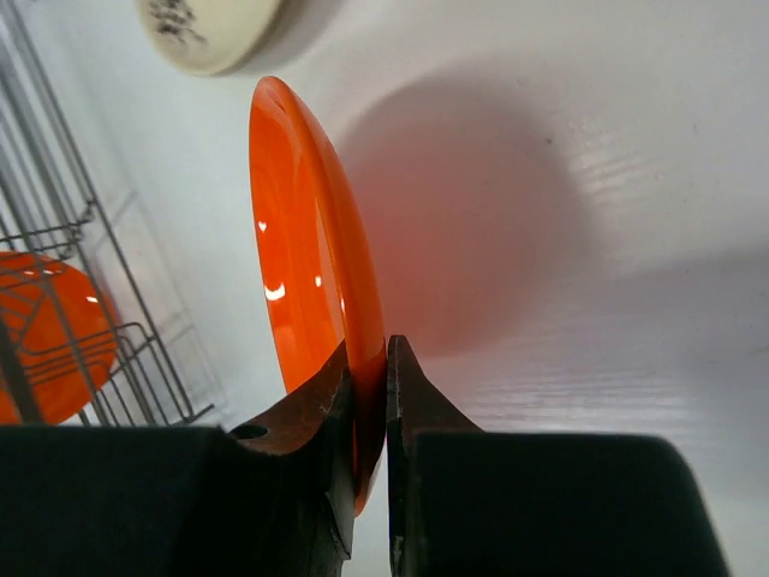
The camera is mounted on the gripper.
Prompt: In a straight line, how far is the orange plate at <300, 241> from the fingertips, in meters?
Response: 0.098

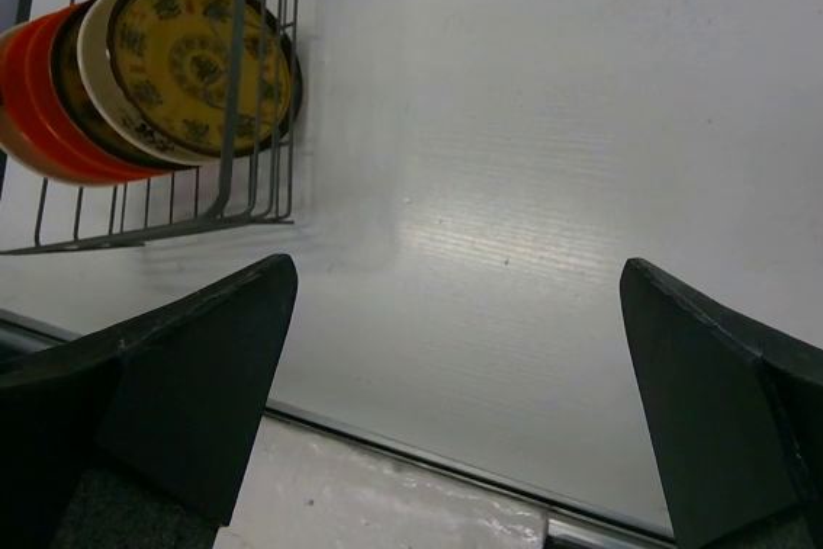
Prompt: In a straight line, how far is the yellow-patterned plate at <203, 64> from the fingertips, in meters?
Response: 0.375

